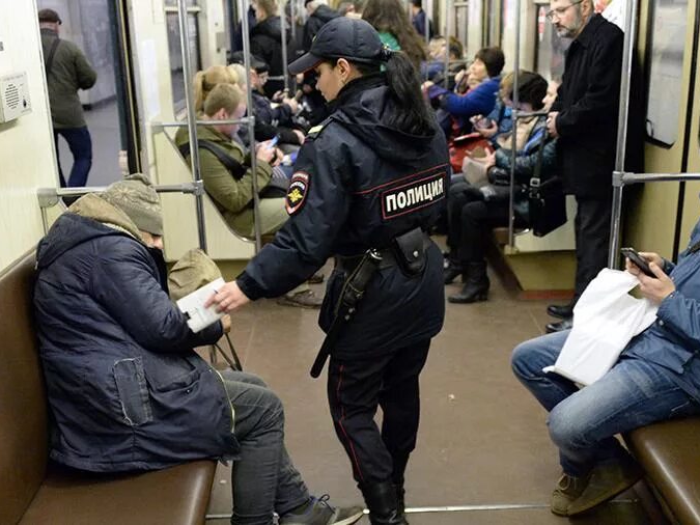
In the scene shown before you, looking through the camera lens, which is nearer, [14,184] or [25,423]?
[25,423]

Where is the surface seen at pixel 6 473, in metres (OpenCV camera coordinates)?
(-0.83, 0.51, 2.02)

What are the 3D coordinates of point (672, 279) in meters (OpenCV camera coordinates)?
(1.00, 0.05, 2.68)

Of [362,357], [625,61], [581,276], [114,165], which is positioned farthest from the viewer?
[114,165]

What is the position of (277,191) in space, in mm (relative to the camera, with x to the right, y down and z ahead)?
(-440, -431, 5127)

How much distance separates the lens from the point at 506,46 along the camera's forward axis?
289 inches

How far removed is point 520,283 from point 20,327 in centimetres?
348

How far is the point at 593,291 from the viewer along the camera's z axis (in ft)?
9.07

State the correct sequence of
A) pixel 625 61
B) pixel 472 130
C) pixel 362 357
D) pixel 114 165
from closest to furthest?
pixel 362 357 → pixel 625 61 → pixel 472 130 → pixel 114 165

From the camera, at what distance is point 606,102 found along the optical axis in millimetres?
4211

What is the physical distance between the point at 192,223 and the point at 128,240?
9.54 ft

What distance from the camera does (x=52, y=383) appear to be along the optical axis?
2.33 m

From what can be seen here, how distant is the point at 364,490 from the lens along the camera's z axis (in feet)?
8.92

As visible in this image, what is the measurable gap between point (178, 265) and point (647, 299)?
1.50m

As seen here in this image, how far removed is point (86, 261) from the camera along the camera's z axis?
7.36 ft

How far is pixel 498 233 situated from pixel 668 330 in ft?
8.77

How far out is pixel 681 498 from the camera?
2151 mm

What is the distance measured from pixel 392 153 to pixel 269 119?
161 inches

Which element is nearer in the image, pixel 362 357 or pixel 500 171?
pixel 362 357

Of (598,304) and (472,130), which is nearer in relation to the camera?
(598,304)

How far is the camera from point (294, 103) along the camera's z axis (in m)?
7.47

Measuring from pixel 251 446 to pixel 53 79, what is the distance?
4.39 m

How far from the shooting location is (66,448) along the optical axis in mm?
2298
